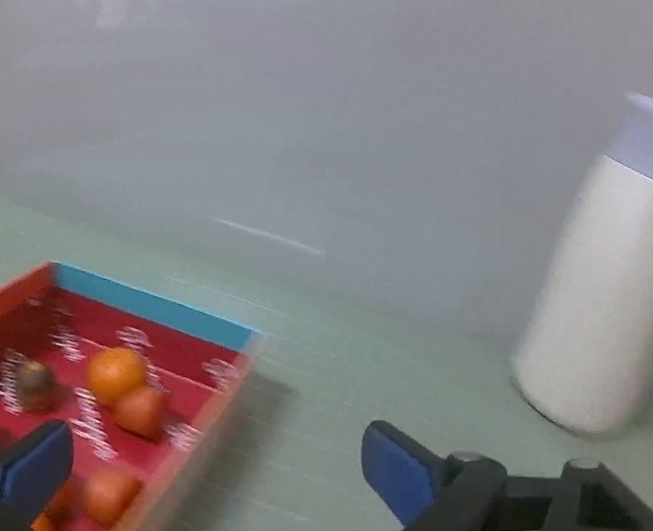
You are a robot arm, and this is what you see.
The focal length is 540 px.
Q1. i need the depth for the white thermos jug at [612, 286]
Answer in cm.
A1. 37

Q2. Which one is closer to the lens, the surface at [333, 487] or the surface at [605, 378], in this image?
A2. surface at [333, 487]

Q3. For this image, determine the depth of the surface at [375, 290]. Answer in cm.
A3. 55

